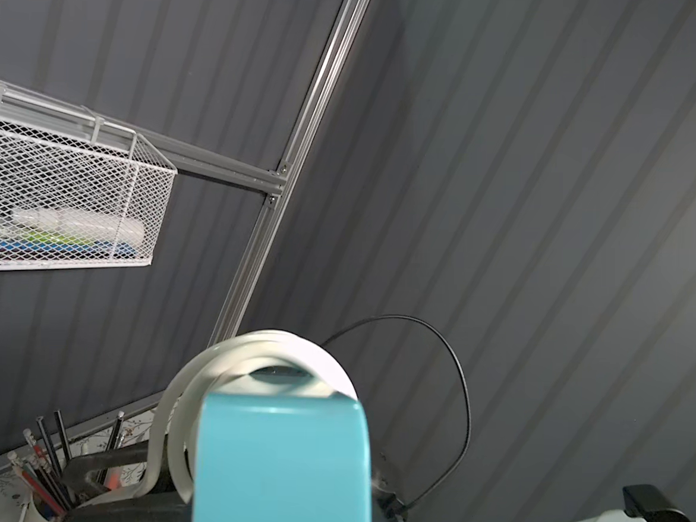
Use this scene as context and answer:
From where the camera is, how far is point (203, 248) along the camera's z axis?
2.278ft

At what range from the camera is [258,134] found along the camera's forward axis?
0.69m

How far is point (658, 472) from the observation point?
2.050ft

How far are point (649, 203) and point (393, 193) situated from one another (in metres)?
0.35

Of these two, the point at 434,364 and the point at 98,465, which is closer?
the point at 98,465

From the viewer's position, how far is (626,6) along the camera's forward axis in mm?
637

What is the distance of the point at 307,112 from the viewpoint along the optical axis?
2.534 feet

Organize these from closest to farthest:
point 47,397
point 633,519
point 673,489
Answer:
1. point 633,519
2. point 47,397
3. point 673,489

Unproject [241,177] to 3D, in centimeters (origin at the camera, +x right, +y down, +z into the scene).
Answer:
(-18.5, -13.3, 66.7)

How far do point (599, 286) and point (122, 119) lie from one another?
2.243 feet

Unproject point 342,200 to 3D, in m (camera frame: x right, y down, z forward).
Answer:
(-0.017, -0.106, 0.779)

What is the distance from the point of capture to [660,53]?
625mm

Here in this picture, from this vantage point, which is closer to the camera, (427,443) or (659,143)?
(659,143)

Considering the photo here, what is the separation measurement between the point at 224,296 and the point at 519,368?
0.56 m

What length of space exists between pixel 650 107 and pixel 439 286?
35.2 cm

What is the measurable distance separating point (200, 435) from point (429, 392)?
0.70 metres

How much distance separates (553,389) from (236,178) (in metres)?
0.58

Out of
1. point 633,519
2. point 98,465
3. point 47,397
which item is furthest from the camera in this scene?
point 47,397

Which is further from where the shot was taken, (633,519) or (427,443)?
(427,443)

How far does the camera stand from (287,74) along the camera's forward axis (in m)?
0.69

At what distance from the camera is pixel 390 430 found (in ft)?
2.47

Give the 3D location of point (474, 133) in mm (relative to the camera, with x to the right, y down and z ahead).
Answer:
(194, -191, 702)

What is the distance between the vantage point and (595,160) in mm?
648
